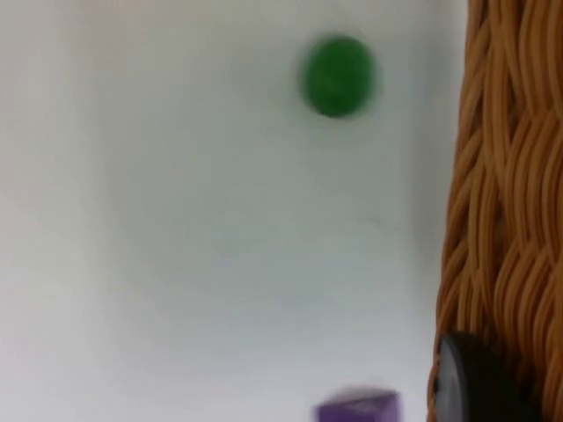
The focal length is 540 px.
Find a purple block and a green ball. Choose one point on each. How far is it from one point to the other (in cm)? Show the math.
Purple block: at (380, 408), depth ≈ 34.0 cm
Green ball: at (339, 66), depth ≈ 32.5 cm
Offset across the image ≈ 21.2 cm
Depth offset = 34.0 - 32.5 = 1.5 cm
Distance = √(offset across the image² + depth offset²) = √(21.2² + 1.5²) = 21.3 cm
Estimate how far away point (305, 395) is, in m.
0.327
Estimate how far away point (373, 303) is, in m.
0.337
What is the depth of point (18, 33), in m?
0.276
